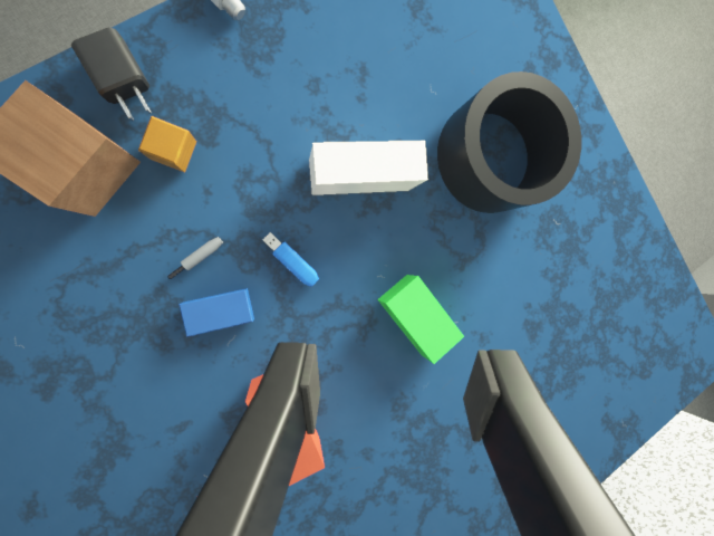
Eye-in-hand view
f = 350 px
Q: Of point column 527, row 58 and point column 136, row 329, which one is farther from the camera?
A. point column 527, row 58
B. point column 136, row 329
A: A
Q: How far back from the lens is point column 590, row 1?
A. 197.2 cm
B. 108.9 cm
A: B
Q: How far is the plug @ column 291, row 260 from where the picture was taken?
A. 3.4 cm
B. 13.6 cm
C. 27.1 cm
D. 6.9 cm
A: C
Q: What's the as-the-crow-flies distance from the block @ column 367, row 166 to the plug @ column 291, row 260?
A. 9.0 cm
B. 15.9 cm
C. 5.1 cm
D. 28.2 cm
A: A
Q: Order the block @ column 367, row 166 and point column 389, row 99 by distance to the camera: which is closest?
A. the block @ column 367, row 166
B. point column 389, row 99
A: A
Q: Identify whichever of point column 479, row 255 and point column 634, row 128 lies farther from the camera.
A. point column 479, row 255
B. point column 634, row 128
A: B
